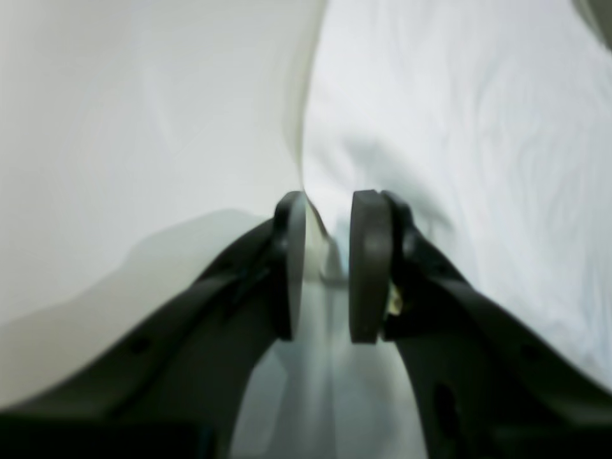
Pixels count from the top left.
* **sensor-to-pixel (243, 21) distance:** 161mm
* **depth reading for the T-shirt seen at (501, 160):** 221mm
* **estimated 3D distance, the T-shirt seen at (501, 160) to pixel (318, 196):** 141mm
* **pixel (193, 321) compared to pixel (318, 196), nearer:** pixel (193, 321)
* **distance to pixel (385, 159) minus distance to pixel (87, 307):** 62mm
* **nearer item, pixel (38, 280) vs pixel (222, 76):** pixel (38, 280)
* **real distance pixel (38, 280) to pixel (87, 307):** 15mm
